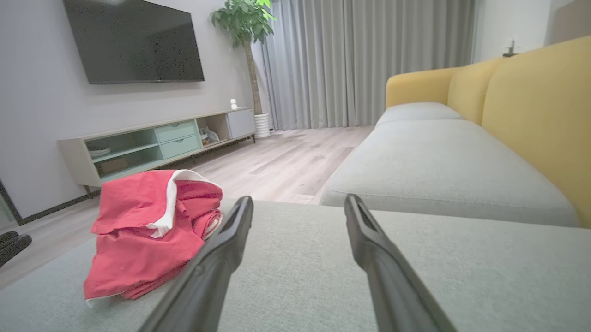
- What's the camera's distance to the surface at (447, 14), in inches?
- 104.0 inches
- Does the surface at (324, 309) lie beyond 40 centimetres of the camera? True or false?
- false
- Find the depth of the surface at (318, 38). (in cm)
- 330.6 centimetres
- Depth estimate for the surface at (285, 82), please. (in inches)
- 147.1 inches
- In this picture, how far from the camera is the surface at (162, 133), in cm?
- 200.3 centimetres
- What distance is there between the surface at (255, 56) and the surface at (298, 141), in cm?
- 169.8 centimetres
